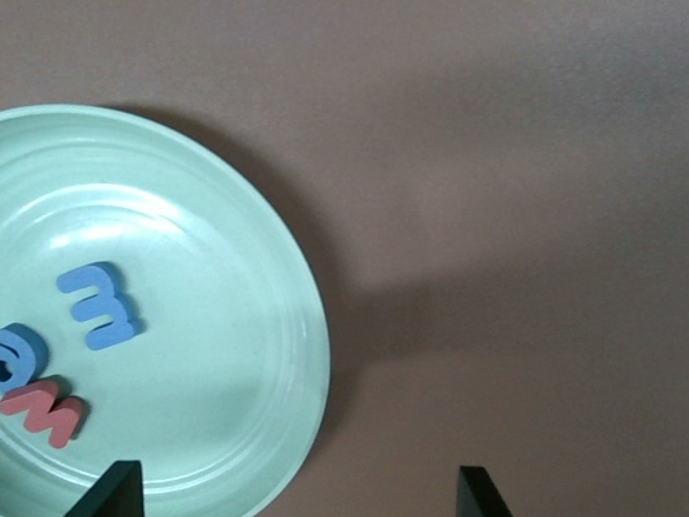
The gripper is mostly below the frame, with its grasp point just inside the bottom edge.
You point straight at the green plate at [25, 195] after moving 12.1 centimetres to the left and 9.7 centimetres up.
The axial distance from the jaws to the green plate at [25, 195] is 6.9 centimetres.
